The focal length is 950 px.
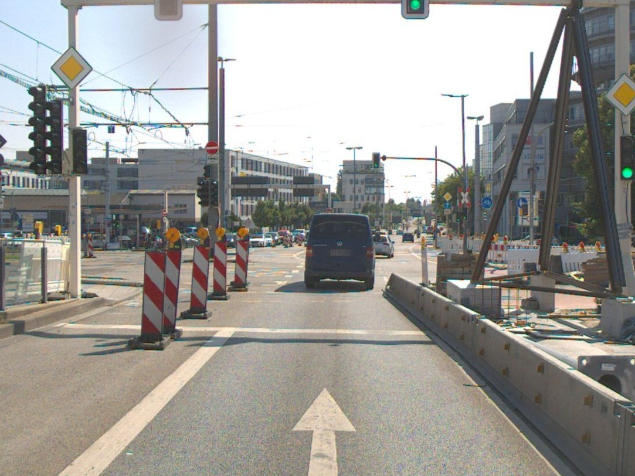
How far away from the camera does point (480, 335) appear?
11146 mm

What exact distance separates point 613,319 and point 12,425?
35.4ft

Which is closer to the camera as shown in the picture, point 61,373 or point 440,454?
point 440,454

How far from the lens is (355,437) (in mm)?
7126

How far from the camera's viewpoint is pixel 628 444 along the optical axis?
567 cm

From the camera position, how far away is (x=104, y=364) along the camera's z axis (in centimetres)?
1071

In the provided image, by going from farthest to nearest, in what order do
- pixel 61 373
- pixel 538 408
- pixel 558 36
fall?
pixel 558 36 → pixel 61 373 → pixel 538 408

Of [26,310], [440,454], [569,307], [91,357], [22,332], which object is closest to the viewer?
[440,454]

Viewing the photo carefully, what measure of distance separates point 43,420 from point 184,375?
2447 millimetres

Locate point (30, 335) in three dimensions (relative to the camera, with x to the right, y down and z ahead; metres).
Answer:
(-3.96, 1.28, 13.21)

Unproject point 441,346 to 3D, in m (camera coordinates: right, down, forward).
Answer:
(1.67, 1.39, 12.77)

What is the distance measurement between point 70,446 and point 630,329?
33.5 feet

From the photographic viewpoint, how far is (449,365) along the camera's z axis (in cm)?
1086

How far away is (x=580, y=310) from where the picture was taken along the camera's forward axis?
67.1ft

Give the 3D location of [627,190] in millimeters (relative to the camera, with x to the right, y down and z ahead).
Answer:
(21778, -3188, 65915)

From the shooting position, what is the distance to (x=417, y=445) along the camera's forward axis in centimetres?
684

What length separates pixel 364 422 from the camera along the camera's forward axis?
7.63 metres

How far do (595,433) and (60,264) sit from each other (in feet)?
44.2

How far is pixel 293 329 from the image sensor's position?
1460 centimetres

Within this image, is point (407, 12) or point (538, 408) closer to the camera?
point (538, 408)

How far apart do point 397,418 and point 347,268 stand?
54.4 feet

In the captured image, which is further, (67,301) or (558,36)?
(558,36)

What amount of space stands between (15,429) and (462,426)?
137 inches
